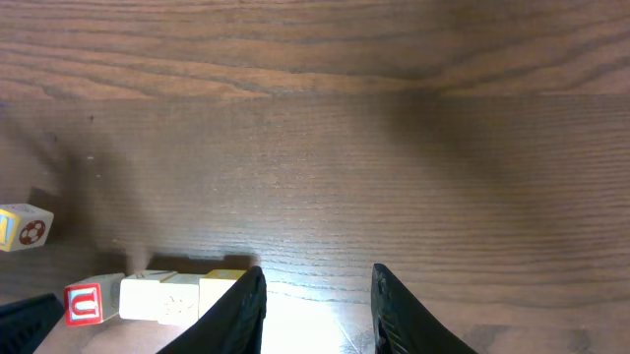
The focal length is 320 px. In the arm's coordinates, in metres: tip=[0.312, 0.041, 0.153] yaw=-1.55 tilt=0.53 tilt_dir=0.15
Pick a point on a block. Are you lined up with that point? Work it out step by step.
Block: at (25, 219)
Spot straight below the gripper: (327, 237)
Gap right in the image ≈ -0.241 m
Gap up in the image ≈ 0.013 m
Image right, in the arm's axes = (cos(yaw), sin(yaw)) = (cos(-1.55), sin(-1.55)) = (0.021, -1.000)
Image up, in the arm's axes = (-sin(yaw), cos(yaw)) = (1.000, 0.021)
Move = gap right × image right + gap up × image up = -0.241 × (0.021, -1.000) + 0.013 × (1.000, 0.021) = (0.008, 0.241) m
New position = tip + move = (0.312, 0.041) + (0.008, 0.241) = (0.320, 0.282) m
Distance to move = √(0.008² + 0.241²) = 0.241 m
Lined up (within 0.02 m)? 0.241 ≥ 0.02, so no
